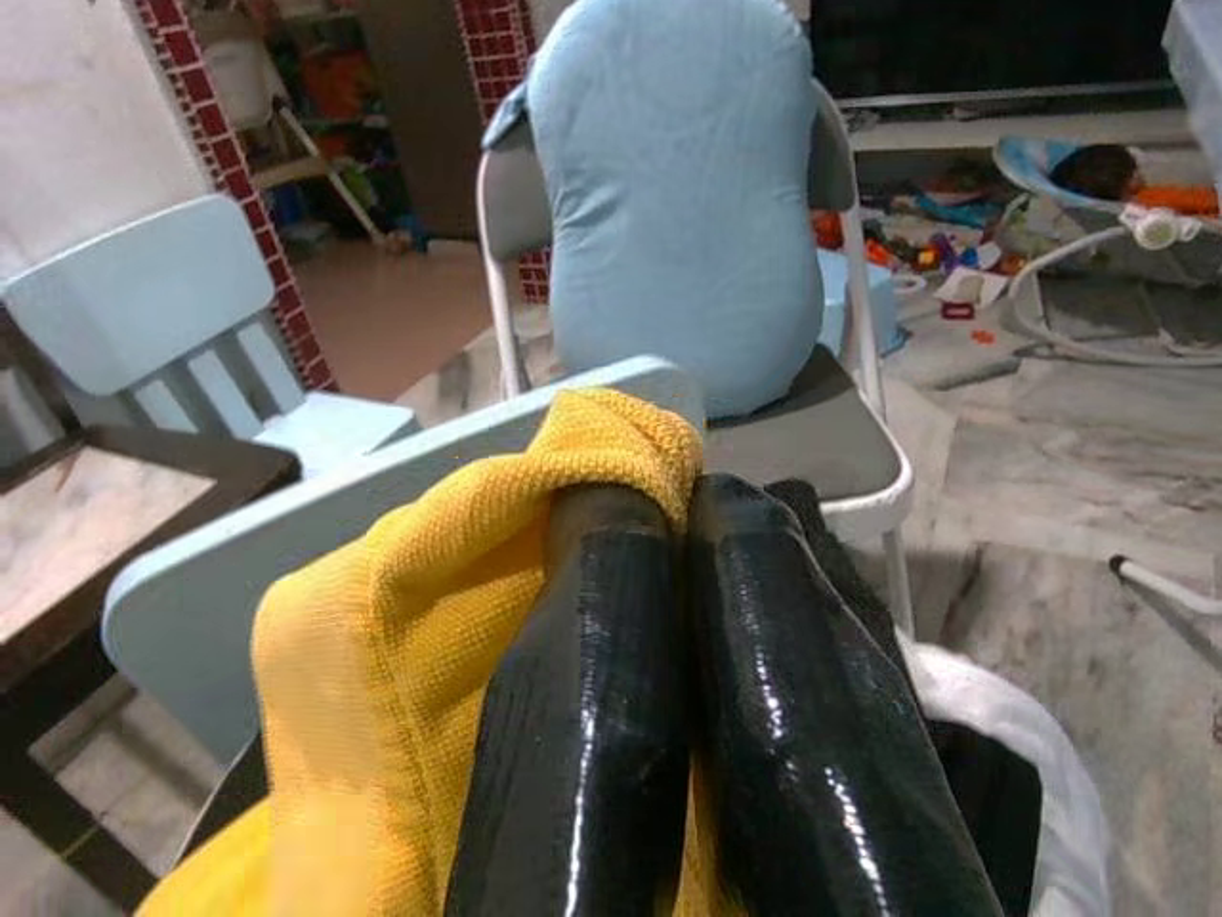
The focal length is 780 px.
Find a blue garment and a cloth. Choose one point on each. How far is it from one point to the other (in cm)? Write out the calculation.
Blue garment: pixel (673, 109), depth: about 79.6 cm
Cloth: pixel (384, 639), depth: about 9.3 cm
Gap across the image: about 38.9 cm
Depth gap = 79.6 - 9.3 = 70.3 cm
Straight-line distance = sqrt(gap across the image^2 + depth gap^2) = sqrt(38.9^2 + 70.3^2) = 80.3 cm
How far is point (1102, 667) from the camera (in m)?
0.99
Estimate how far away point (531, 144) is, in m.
0.85
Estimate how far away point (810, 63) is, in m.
0.81
